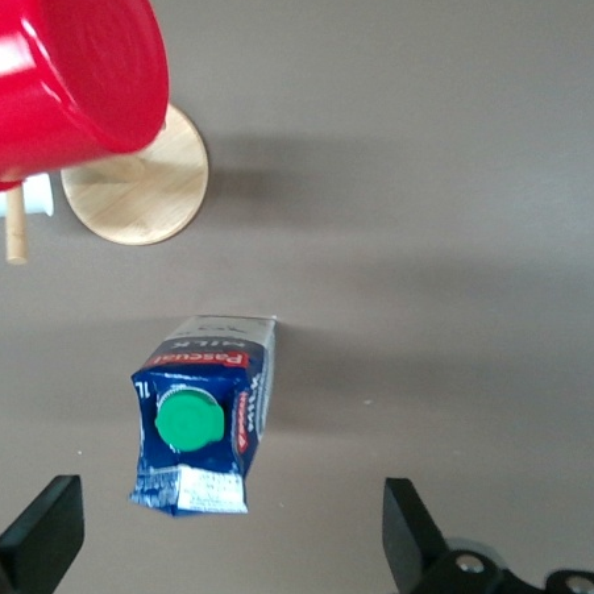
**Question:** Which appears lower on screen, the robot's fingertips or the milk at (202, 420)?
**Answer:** The robot's fingertips.

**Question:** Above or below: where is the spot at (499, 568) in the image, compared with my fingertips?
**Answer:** Below.

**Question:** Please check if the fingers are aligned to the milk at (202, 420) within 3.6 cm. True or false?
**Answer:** True.

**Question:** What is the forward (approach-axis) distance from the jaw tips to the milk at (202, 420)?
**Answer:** 0.102 m.

